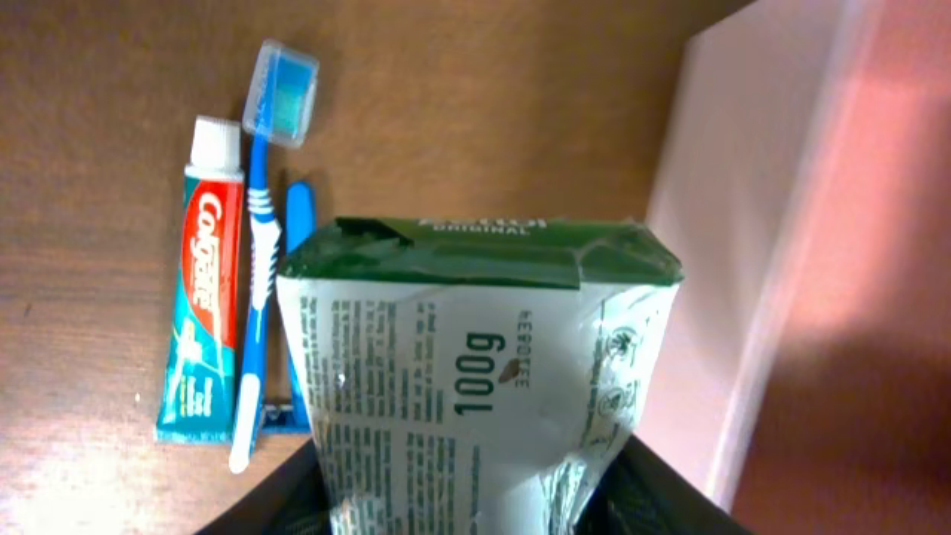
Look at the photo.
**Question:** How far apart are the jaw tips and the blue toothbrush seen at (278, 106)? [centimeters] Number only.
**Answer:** 16.2

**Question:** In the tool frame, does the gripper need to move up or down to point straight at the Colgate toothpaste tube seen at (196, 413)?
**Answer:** down

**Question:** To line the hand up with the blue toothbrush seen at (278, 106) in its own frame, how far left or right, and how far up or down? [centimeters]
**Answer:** 8.0 left, then 4.6 up

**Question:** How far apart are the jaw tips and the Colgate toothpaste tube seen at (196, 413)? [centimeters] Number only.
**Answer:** 17.3

